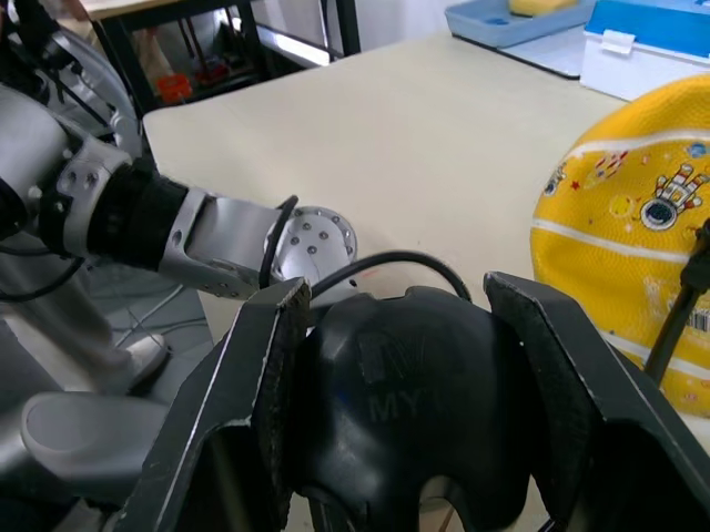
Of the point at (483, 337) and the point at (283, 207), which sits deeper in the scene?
The point at (283, 207) sits farther back.
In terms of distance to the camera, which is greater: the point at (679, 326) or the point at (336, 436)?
It would be the point at (679, 326).
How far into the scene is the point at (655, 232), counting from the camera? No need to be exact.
The depth is 0.22 meters.
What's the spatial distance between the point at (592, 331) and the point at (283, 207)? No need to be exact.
Close to 0.21 meters.
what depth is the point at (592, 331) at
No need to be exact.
0.07 meters from the camera.
